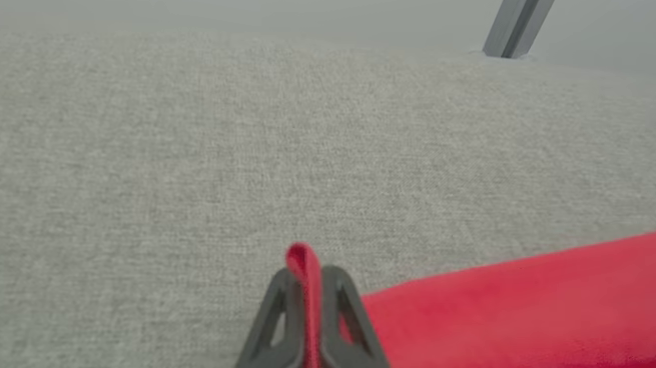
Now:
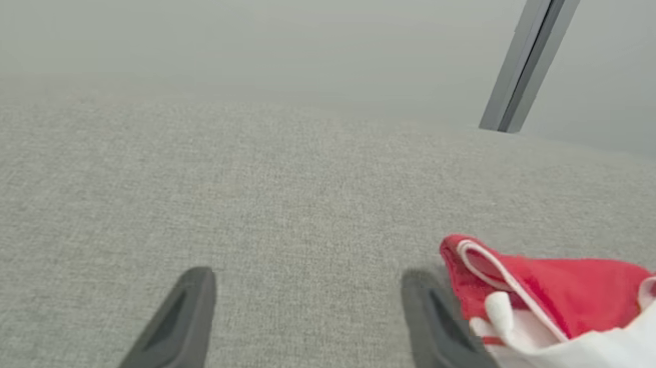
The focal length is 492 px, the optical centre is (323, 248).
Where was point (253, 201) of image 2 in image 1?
[288, 238]
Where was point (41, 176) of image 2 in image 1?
out of view
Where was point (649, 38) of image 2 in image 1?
out of view
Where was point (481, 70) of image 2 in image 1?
out of view
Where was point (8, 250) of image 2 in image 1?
out of view
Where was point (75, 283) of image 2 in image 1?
out of view
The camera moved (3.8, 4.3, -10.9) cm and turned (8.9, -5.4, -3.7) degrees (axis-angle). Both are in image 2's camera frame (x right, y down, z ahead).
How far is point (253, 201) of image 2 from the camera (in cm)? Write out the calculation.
Same point in image 1: (288, 238)
Lens distortion: small
Corrected for the turn = (288, 238) rotated by (-8.9, 5.4, 3.7) degrees = (333, 314)
Disparity in y = 314 − 201 = 113 px
Pixels from centre = 314 − 248 = 66 px
Depth = (focal length × move down − pixels from centre × move ahead) / disparity = (492 × 4.3 − 66 × (-10.9)) / 113 = (2115.6 − (-719.4)) / 113 = 2835 / 113 = 25.1 cm
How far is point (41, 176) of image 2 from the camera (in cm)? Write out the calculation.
Same point in image 1: out of view, so can't triangulate
Depth ≈ 24.9 cm
